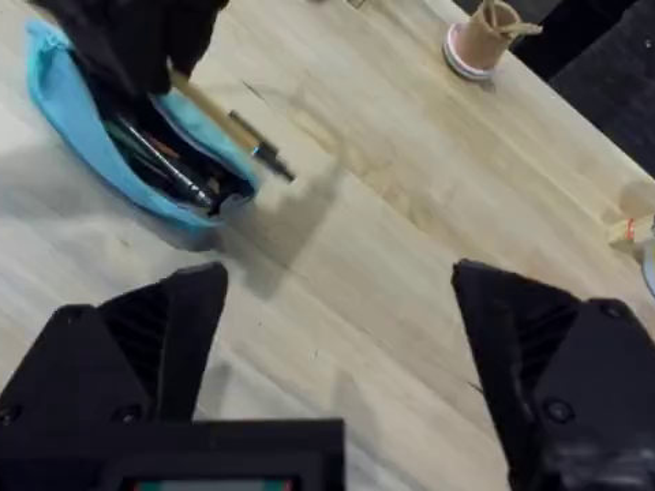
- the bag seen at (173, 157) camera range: 45 cm
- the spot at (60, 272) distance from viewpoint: 43 cm
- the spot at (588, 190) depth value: 65 cm
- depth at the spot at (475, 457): 50 cm
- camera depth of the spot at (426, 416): 50 cm
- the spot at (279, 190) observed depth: 51 cm
